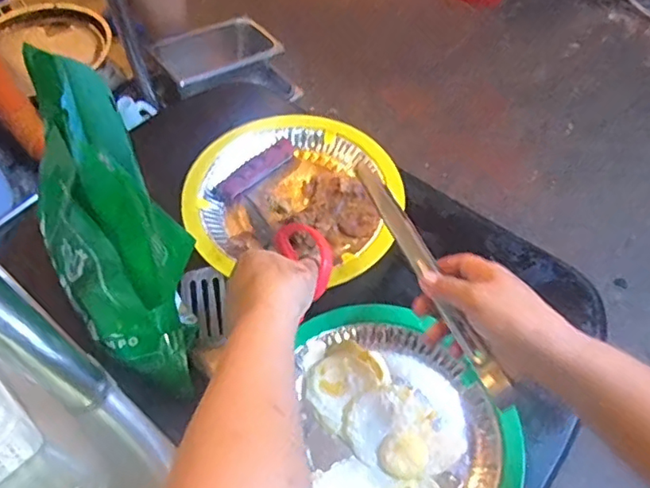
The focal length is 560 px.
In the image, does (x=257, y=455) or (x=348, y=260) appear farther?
(x=348, y=260)

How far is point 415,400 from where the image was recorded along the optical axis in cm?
55.6

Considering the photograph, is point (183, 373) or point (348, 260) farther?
point (348, 260)

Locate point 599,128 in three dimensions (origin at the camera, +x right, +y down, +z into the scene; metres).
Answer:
(0.801, -0.337, 1.640)

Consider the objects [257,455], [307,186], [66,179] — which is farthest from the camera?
[307,186]

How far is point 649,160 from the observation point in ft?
5.190

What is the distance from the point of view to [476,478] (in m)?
0.512

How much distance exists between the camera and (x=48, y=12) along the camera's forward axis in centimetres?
161.7

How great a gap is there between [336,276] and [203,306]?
5.81 inches

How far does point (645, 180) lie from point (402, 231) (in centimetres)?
132.3

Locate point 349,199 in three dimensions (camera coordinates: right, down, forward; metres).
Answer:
(0.029, -0.054, 0.677)

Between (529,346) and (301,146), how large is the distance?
418 millimetres

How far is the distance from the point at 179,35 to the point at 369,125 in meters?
0.584

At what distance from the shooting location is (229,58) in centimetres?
145.5

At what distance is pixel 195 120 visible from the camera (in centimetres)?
129.2

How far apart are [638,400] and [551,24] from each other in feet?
5.950

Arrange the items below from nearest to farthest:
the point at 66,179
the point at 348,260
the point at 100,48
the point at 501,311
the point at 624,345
the point at 501,311
the point at 66,179
the point at 348,260
the point at 624,345
the point at 100,48

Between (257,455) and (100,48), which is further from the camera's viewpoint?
(100,48)

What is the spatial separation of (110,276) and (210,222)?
0.671ft

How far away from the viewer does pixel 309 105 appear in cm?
167.1

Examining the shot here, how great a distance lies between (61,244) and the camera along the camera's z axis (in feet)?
1.707

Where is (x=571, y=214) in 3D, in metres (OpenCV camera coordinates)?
(0.656, -0.077, 1.495)

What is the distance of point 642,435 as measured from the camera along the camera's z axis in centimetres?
36.9
